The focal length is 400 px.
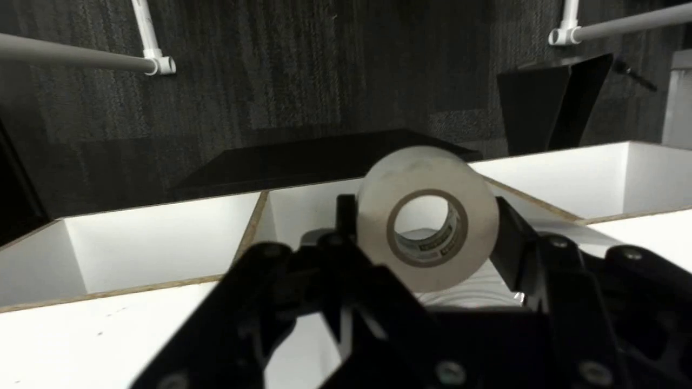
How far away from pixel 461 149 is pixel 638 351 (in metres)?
0.585

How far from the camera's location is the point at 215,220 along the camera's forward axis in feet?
1.984

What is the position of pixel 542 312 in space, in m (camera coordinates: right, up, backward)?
(0.045, -0.027, -0.091)

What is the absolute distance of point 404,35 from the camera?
1039mm

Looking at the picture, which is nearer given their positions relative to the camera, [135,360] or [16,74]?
[135,360]

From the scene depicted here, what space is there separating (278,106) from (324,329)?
2.691ft

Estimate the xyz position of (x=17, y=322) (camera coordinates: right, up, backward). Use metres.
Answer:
(-0.252, -0.096, -0.302)

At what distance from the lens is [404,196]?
15.0 cm

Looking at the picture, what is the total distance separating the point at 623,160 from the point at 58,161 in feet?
4.164

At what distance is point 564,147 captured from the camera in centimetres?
100.6

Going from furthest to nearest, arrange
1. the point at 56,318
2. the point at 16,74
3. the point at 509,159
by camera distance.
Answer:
1. the point at 16,74
2. the point at 509,159
3. the point at 56,318

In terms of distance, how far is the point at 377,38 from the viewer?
1.035 meters

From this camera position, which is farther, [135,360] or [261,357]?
[135,360]

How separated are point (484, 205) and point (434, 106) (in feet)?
3.261

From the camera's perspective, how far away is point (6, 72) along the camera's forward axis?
0.974 meters

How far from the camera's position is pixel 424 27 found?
103.8 cm

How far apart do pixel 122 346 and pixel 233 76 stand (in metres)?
0.837

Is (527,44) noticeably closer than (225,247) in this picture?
No

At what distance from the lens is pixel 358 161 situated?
694 millimetres

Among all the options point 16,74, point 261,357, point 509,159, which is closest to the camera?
point 261,357

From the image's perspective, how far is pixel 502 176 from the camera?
2.091ft

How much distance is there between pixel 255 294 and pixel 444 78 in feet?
3.533

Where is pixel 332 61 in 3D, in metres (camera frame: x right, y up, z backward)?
(-0.040, 0.355, -1.038)
